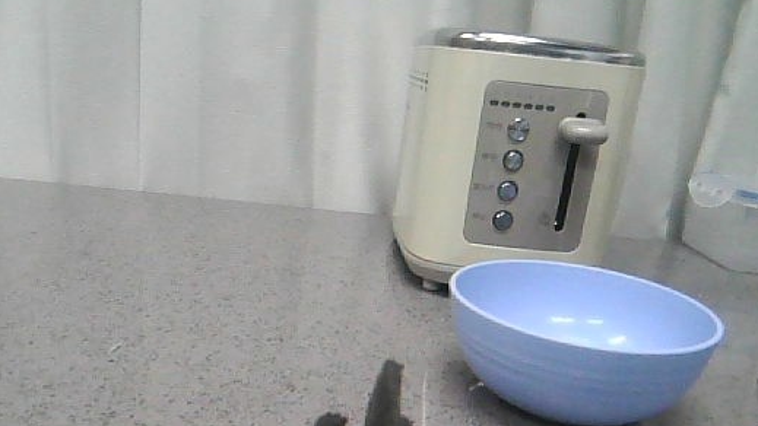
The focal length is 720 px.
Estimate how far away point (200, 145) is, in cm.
73.1
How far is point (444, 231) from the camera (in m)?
0.502
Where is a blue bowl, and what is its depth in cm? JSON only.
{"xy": [552, 340], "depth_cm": 31.0}
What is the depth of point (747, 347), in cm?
48.7
